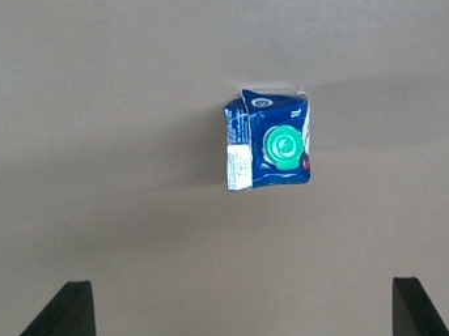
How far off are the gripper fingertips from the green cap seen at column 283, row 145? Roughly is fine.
About 25 cm

